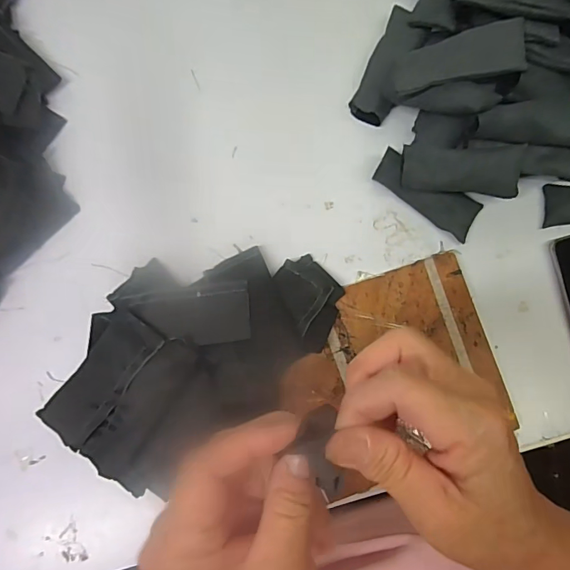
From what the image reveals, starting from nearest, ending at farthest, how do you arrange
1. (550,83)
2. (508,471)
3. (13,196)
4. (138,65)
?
(508,471)
(550,83)
(13,196)
(138,65)

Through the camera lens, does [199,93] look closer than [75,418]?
No

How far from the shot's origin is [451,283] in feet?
1.294

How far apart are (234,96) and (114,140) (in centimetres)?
11.9

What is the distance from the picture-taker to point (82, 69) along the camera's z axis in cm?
49.3

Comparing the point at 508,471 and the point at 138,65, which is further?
the point at 138,65

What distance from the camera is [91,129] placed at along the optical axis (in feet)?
1.567

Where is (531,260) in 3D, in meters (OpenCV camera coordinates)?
(0.241, -0.023, 0.403)

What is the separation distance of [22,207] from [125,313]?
129mm

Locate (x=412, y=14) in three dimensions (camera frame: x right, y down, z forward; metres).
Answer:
(0.124, -0.244, 0.442)

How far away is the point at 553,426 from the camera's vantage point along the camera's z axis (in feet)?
1.200

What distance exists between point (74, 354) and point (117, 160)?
0.184 m

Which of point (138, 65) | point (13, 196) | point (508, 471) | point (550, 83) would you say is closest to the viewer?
point (508, 471)

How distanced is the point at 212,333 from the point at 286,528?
0.242 metres

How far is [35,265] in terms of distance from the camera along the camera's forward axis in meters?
0.447

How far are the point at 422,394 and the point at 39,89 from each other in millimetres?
466

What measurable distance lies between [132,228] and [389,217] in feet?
0.786

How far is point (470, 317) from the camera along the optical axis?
0.385 meters

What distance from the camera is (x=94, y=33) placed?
0.503m

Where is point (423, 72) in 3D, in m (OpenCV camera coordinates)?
(0.118, -0.170, 0.384)

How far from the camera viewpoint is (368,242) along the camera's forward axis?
0.426 m

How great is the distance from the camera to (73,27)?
1.657 feet

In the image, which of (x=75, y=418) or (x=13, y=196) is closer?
(x=75, y=418)
